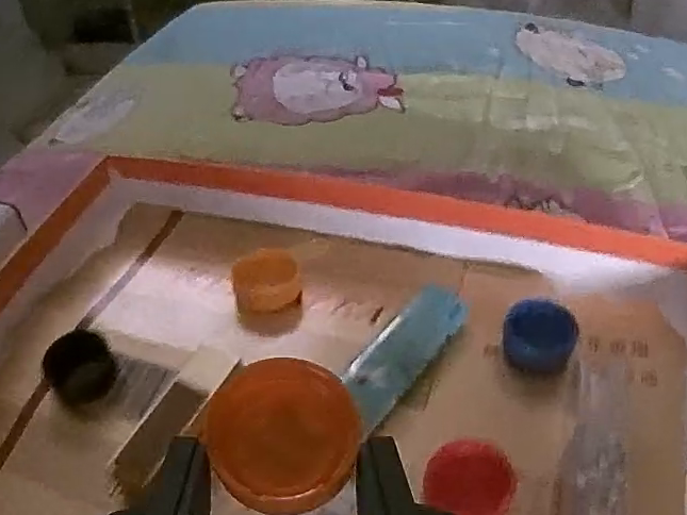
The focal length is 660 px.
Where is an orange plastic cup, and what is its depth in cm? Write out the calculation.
Pixel: (284, 424)
Edges: (258, 361), (308, 511)
Apparent span = √((308 − 258)² + (511 − 361)²) = 158 px
Real span ≈ 3.1 cm
Depth = focal length × real span ÷ apparent span = 660 × 3.1 ÷ 158 = 12.9 cm
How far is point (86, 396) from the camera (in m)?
0.250
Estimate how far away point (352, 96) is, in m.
0.417
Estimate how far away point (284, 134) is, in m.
0.390
